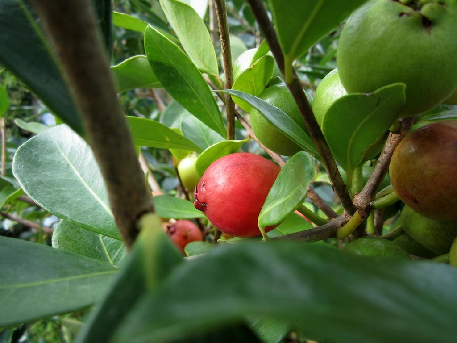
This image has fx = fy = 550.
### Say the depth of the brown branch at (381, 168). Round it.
8 in

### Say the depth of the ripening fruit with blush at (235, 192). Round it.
8 in

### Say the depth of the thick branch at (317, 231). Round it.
8 in

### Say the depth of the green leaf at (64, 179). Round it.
8 in

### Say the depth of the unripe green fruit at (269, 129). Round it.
8 in

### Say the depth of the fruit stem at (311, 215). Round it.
8 in

